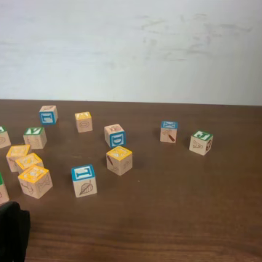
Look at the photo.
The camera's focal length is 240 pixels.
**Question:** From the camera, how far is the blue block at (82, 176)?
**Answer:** Roughly 13 inches from the viewpoint.

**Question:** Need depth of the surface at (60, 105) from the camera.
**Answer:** I'd say 24 inches.

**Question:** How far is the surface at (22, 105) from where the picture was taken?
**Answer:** That's 24 inches.

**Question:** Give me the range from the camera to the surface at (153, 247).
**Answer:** Roughly 11 inches.

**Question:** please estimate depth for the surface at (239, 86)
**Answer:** Roughly 23 inches from the viewpoint.

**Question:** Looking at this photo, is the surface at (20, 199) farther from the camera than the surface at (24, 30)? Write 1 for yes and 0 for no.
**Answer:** 0

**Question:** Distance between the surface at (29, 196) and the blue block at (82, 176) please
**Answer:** It comes to 3 inches.

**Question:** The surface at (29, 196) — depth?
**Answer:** The depth is 13 inches.

